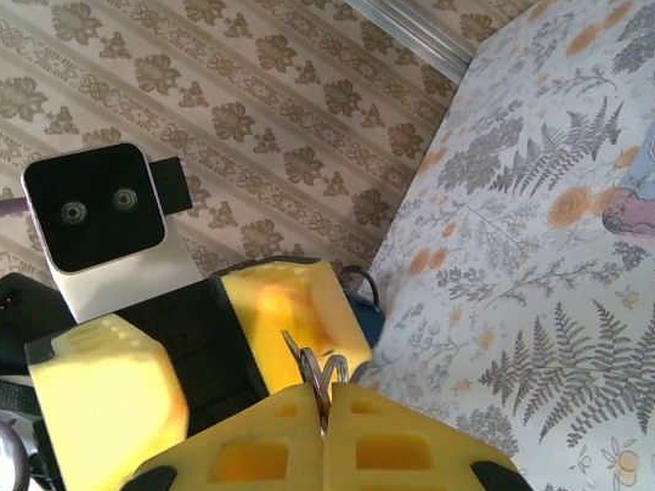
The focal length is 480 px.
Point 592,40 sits 49.9 centimetres from the camera.
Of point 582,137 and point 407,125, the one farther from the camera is point 407,125.
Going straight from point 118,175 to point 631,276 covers 31.2 centimetres.
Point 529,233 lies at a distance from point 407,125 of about 47.2 centimetres.
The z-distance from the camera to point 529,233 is 42.7 centimetres.
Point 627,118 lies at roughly 39.0 centimetres from the camera.
